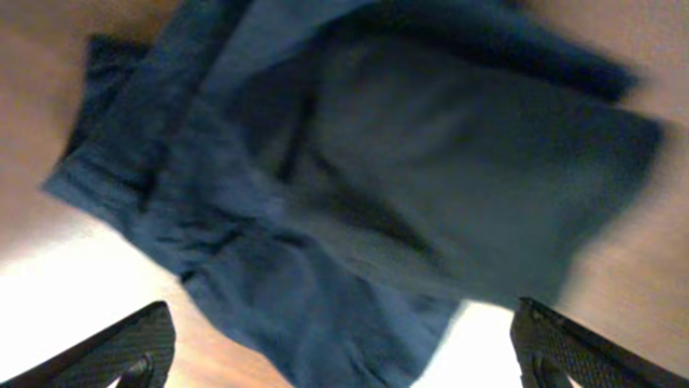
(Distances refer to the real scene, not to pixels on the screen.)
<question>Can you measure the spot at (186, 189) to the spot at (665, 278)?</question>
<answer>About 38.5 centimeters, straight-line.</answer>
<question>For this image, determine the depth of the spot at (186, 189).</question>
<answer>Somewhere near 23.7 centimeters.</answer>
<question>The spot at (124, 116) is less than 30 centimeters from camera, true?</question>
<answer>yes</answer>
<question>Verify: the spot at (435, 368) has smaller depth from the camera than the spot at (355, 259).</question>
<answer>no</answer>
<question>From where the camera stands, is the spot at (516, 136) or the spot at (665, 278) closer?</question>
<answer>The spot at (516, 136), I think.</answer>
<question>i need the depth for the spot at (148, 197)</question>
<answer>Roughly 23.3 centimeters.</answer>
